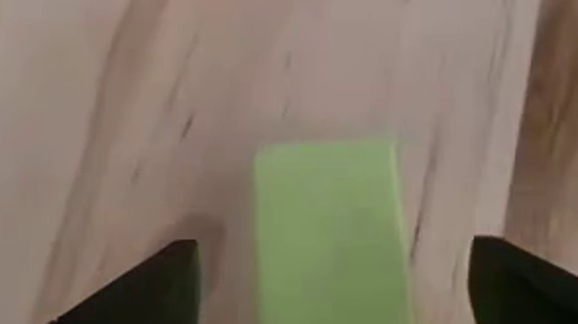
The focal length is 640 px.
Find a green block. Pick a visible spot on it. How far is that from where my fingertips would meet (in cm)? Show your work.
Where the fingertips would meet: pixel (343, 265), depth: about 10.9 cm
Green block: pixel (327, 299), depth: about 12.1 cm
Ahead = object depth - fingertip depth = 12.1 - 10.9 = 1.2 cm
Right of the fingertips: about -0.2 cm
Down from the fingertips: about 0.9 cm
Total distance = sqrt(ahead^2 + right^2 + down^2) = sqrt(1.2^2 + (-0.2)^2 + 0.9^2) = 1.5 cm
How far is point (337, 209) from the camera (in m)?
0.126
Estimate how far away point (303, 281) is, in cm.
12.3
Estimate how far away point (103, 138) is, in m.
0.153
